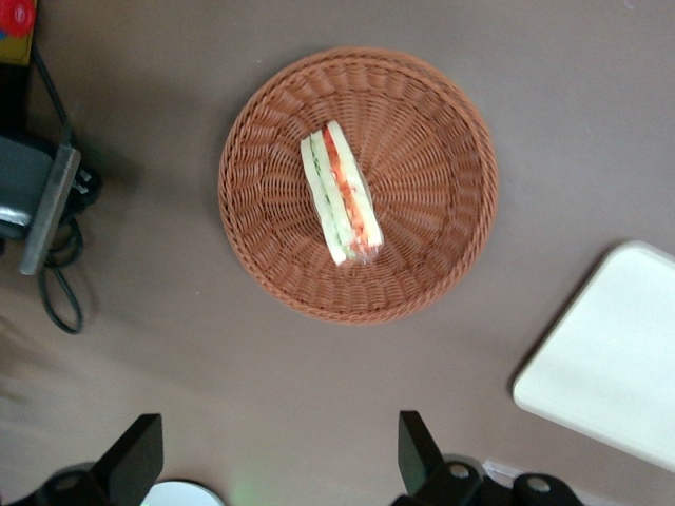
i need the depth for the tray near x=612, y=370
About 56.4 cm from the camera.
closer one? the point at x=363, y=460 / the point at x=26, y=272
The closer one is the point at x=26, y=272.
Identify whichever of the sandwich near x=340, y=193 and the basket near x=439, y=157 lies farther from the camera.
The basket, I'd say.
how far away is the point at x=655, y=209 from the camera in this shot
The point at x=655, y=209 sits about 48.9 cm away.
